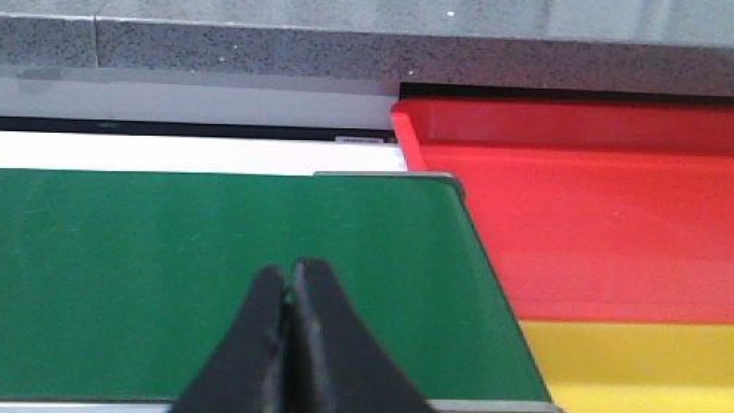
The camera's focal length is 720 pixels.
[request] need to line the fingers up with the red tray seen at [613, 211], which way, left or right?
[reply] Right
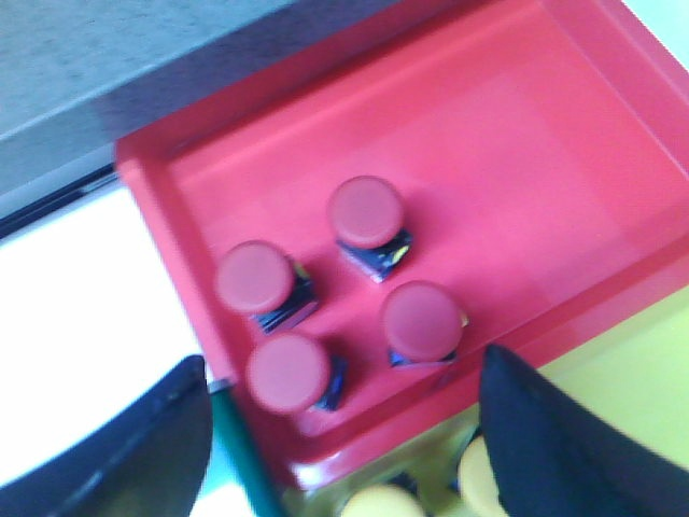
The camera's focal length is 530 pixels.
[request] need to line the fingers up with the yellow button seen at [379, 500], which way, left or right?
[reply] Right
